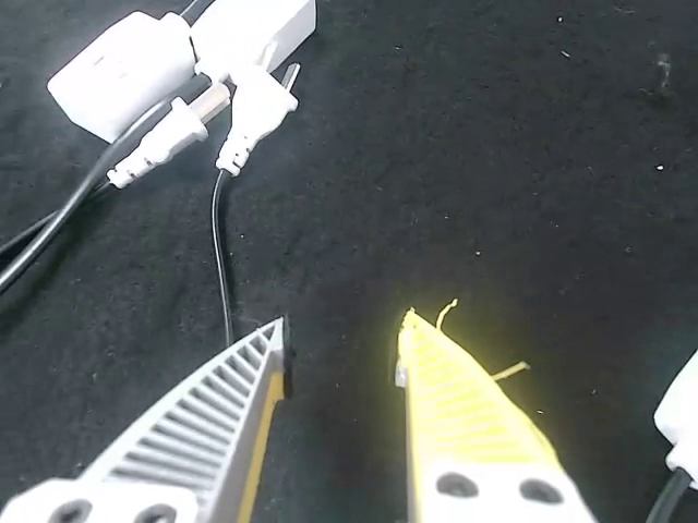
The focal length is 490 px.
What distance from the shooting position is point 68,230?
17.7 centimetres

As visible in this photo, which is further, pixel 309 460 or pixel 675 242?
pixel 675 242

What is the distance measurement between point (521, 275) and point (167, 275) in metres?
0.122

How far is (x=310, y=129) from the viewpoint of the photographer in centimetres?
19.6

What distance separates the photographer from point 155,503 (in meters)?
0.070

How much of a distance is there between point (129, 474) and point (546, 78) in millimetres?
209

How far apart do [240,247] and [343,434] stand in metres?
0.071

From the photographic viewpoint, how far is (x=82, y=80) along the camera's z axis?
17.7cm

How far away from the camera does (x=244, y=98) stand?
18.2 cm

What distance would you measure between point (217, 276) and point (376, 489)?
0.084m

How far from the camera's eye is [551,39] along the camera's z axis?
21.9 cm

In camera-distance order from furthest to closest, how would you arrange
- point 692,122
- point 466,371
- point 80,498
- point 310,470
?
point 692,122, point 310,470, point 466,371, point 80,498

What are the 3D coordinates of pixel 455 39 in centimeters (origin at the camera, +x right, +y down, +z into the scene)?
(5.2, -9.4, 21.7)

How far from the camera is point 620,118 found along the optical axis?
201 mm

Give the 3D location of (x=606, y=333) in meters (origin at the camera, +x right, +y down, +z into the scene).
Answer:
(0.089, 0.025, 0.164)

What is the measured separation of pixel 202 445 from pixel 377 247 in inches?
4.07

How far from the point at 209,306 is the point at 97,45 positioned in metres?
0.106

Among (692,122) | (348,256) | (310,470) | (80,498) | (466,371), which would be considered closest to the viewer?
(80,498)

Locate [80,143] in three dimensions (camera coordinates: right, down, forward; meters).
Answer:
(-0.099, -0.044, 0.192)

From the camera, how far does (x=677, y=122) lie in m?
0.201

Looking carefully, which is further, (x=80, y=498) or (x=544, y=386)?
(x=544, y=386)

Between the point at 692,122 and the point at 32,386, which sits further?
the point at 692,122

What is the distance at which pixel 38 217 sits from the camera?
0.587 feet
